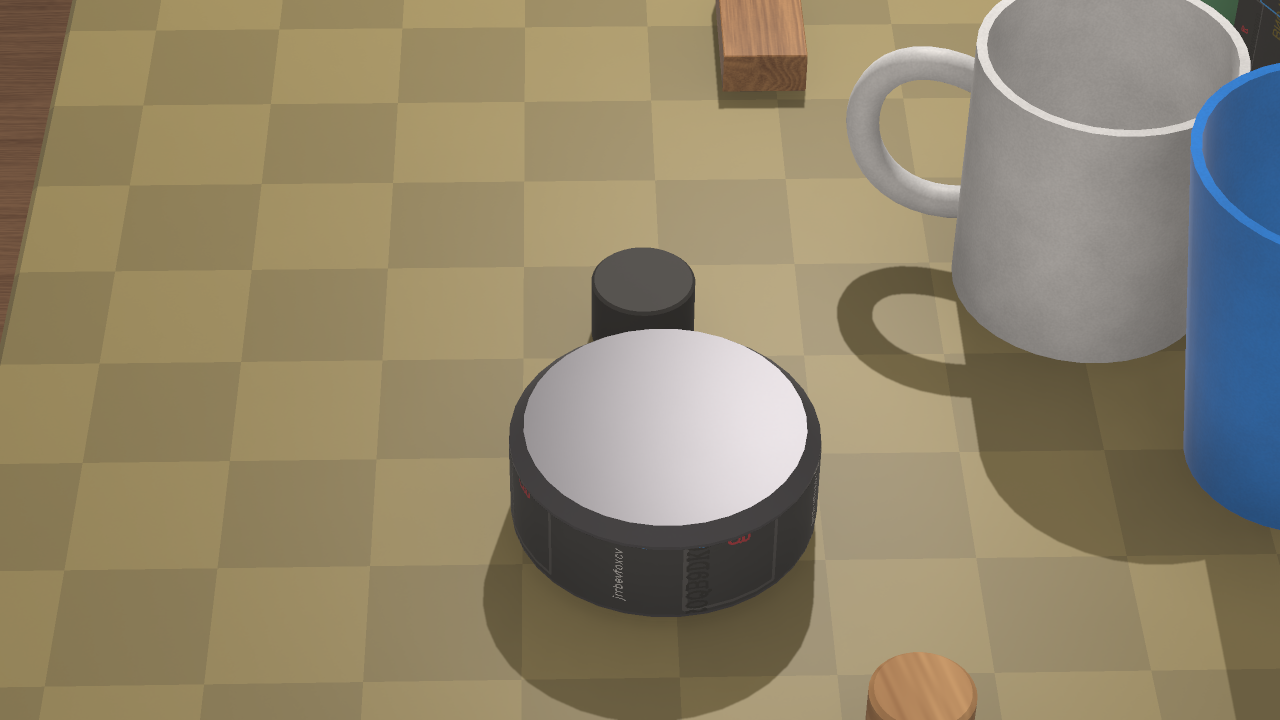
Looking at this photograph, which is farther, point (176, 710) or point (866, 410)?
point (866, 410)

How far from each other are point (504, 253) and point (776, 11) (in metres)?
0.14

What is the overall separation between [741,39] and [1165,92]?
0.491 ft

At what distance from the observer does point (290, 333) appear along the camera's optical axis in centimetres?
83.4

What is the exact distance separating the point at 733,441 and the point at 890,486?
61 millimetres

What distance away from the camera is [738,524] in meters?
0.73

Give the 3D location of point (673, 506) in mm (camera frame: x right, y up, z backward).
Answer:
(9, -38, -733)

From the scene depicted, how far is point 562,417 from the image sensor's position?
0.76 metres

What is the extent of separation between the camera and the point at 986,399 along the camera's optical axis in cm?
81.6

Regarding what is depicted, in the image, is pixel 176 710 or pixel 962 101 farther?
pixel 962 101

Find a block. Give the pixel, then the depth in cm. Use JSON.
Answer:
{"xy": [761, 45], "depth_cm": 91.8}

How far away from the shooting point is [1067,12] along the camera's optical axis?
832 millimetres

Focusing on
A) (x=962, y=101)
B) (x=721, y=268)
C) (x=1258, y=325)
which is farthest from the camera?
(x=962, y=101)

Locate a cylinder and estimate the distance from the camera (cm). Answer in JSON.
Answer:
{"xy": [641, 292], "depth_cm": 81.6}

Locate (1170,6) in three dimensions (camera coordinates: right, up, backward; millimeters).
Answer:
(156, 104, -823)

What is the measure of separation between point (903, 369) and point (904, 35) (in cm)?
16.7

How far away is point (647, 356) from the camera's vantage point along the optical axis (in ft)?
2.55

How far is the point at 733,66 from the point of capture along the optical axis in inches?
36.08

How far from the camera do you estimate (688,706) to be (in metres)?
0.73
